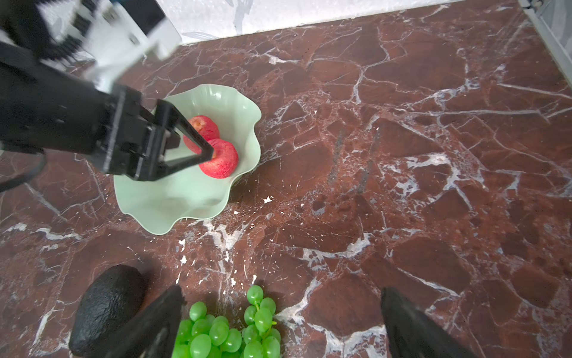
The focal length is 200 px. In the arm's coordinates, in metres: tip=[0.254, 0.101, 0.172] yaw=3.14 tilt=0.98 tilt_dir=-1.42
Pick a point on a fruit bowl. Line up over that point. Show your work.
Fruit bowl: pixel (191, 195)
Where the gripper would land: (309, 294)
Offset right in the picture ≈ -0.176 m
Offset up in the picture ≈ 0.133 m
Picture right, in the arm's axes = (cos(yaw), sin(yaw)) = (cos(3.14), sin(3.14)) = (-1.000, 0.002)
Picture up, in the arm's axes = (-sin(yaw), cos(yaw)) = (-0.002, -1.000)
Move = offset right × picture right + offset up × picture up = -0.176 × (-1.000, 0.002) + 0.133 × (-0.002, -1.000) = (0.176, -0.133) m
Goal = tip + move = (0.254, 0.101) + (0.176, -0.133) = (0.430, -0.032) m
Distance to move = √(0.176² + (-0.133)²) = 0.221 m
Already lined up (within 0.02 m)? 0.221 ≥ 0.02, so no
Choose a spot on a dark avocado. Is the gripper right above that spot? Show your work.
Dark avocado: pixel (112, 300)
Where the gripper would land: (309, 294)
Offset right in the picture ≈ -0.224 m
Offset up in the picture ≈ -0.003 m
Picture right, in the arm's axes = (cos(yaw), sin(yaw)) = (cos(3.14), sin(3.14)) = (-1.000, 0.002)
Picture up, in the arm's axes = (-sin(yaw), cos(yaw)) = (-0.002, -1.000)
Move = offset right × picture right + offset up × picture up = -0.224 × (-1.000, 0.002) + (-0.003) × (-0.002, -1.000) = (0.224, 0.003) m
Goal = tip + move = (0.254, 0.101) + (0.224, 0.003) = (0.478, 0.104) m
Distance to move = √(0.224² + 0.003²) = 0.224 m
Lined up (within 0.02 m)? 0.224 ≥ 0.02, so no
